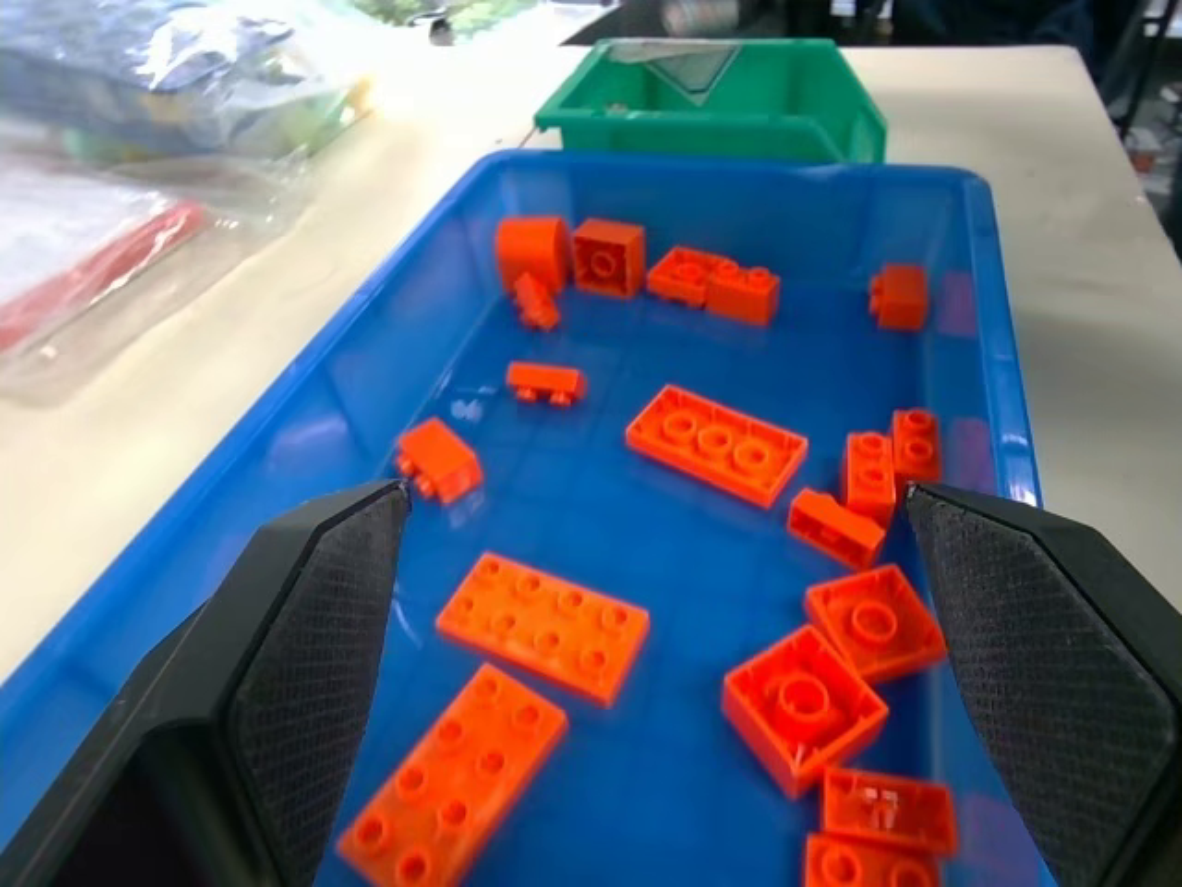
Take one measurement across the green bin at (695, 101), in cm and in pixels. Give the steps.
Real size ~ 16.6 cm
Endpoints: (547, 101), (870, 101)
Size in the image = 870 - 547 = 323 px
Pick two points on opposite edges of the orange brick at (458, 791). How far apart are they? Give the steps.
Real size ~ 2.9 cm
Endpoints: (412, 753), (499, 824)
Size in the image = sqrt((499 - 412)**2 + (824 - 753)**2) = 112 px
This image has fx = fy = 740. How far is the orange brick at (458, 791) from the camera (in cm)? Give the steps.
Depth = focal length * real size / size in the image = 740 * 2.9 / 112 = 19.2 cm
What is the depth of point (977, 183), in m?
0.285
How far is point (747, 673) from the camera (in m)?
0.195
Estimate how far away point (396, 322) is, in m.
0.288
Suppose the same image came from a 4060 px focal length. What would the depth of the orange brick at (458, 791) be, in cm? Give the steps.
Depth = focal length * real size / size in the image = 4060 * 2.9 / 112 = 105.1 cm
